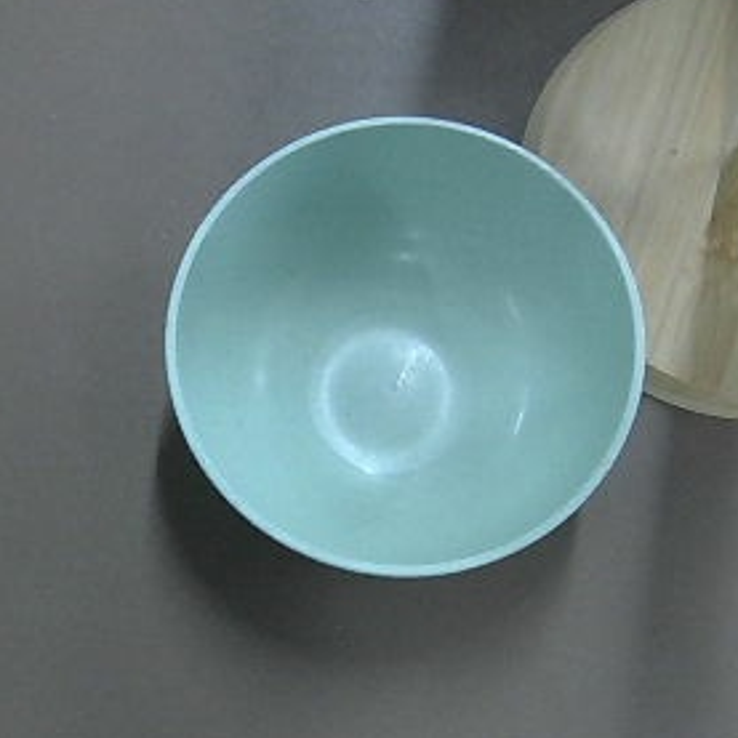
Operator: Any idea how wide the green bowl is? (Unit: metres) Roughly is fine.
Robot: 0.13
